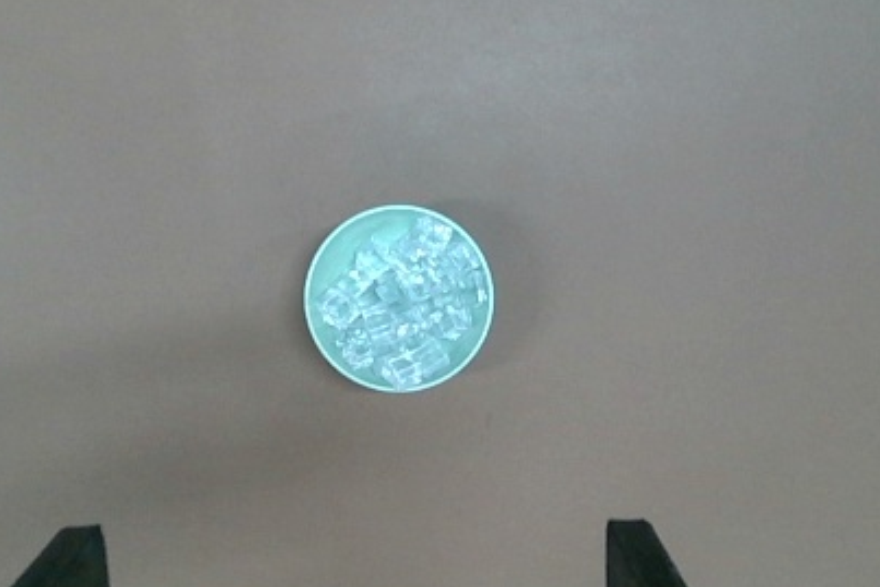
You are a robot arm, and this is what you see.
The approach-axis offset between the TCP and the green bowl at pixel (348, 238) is 44.4 centimeters.
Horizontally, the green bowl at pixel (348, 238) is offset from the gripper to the left.
